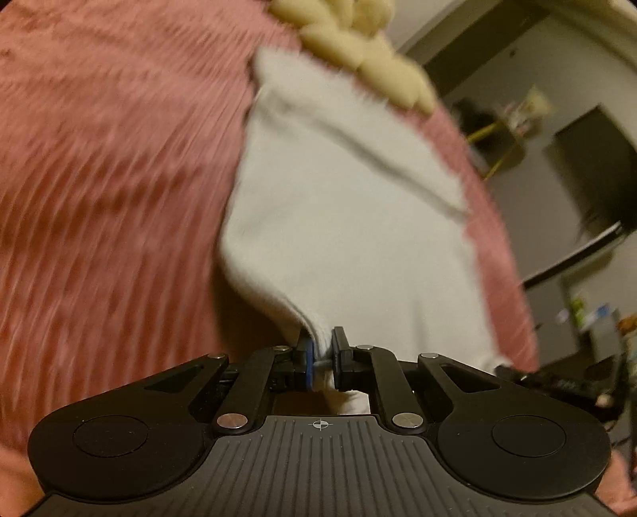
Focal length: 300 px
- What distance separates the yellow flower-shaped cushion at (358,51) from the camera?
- Approximately 54.2 cm.
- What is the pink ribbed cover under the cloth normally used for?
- Covering a bed
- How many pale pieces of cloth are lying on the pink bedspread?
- One
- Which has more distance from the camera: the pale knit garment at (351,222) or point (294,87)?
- The more distant is point (294,87).
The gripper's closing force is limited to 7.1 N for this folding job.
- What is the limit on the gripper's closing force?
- 7.1 N
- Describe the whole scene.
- A black gripper is holding the near end of a pale piece of cloth laid out on a pink ribbed cover. A puffy yellow cushion lies beyond the cloth. In the blurry background there is a grey wall, a dark screen-like panel and some small colourful items.
